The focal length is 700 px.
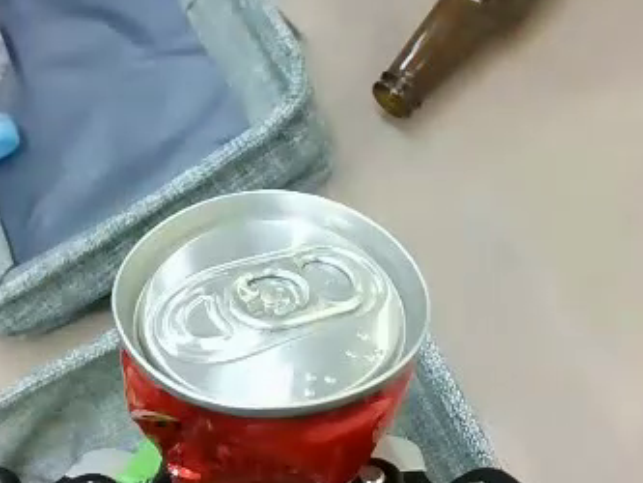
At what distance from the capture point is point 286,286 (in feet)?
0.404

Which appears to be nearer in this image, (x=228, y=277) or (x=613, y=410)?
(x=228, y=277)

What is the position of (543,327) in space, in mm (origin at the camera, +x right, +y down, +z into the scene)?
(120, 46, 365)

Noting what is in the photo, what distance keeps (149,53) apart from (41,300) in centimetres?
19.1

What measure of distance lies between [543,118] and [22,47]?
36.6cm

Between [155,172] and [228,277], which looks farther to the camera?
[155,172]

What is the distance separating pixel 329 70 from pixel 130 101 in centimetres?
13.1

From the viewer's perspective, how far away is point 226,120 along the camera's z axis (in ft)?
1.397

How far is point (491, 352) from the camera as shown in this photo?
0.363 m

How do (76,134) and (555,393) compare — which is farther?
(76,134)

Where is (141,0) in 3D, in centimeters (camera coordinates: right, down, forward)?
(-12.6, -17.2, 47.0)

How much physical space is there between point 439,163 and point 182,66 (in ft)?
0.584

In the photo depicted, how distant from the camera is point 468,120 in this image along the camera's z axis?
41.5 centimetres

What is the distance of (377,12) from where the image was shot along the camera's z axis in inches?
17.75

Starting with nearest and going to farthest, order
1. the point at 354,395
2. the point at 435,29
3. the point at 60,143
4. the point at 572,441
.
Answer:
the point at 354,395 → the point at 572,441 → the point at 435,29 → the point at 60,143

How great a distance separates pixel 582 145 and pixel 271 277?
328mm

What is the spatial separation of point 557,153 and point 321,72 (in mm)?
156

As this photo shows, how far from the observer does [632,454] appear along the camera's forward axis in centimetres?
33.4

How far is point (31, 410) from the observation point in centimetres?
30.6

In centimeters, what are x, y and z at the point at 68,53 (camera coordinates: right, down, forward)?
(-17.7, -13.4, 46.1)

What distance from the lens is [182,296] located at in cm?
12.2

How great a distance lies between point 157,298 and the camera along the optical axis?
0.122m

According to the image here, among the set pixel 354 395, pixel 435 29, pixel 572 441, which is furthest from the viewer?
pixel 435 29
